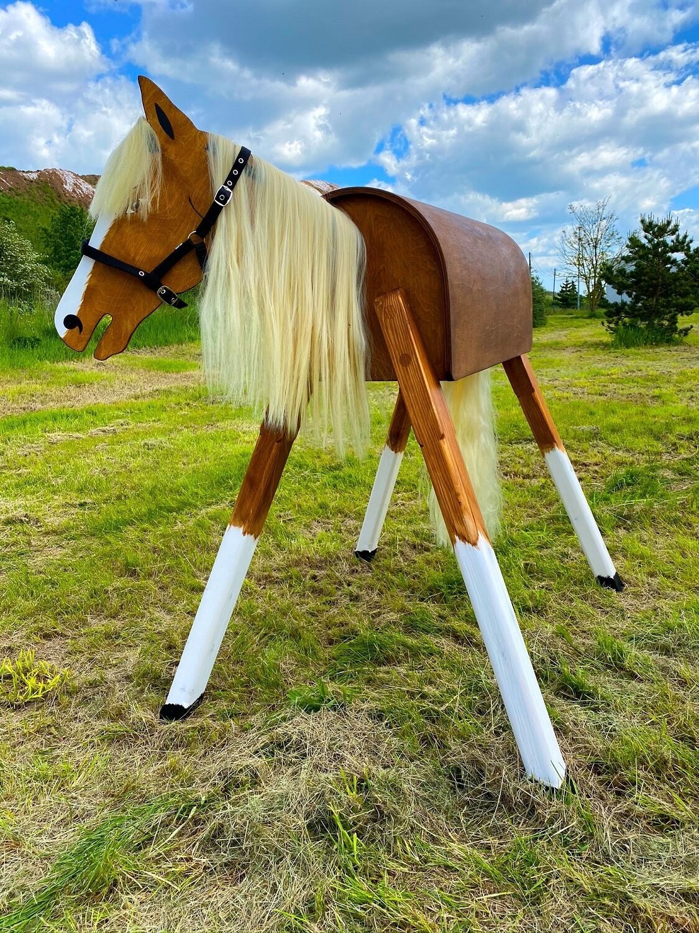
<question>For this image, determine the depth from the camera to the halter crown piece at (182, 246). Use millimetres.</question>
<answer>1284 mm</answer>
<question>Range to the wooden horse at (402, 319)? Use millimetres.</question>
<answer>1280 mm</answer>
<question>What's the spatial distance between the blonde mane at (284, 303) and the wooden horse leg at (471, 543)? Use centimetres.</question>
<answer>58.6 cm</answer>
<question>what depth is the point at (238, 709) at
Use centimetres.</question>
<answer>147.8 cm</answer>
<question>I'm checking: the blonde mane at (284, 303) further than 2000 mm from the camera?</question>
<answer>no</answer>
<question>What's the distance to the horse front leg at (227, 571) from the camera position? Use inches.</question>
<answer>54.8 in</answer>
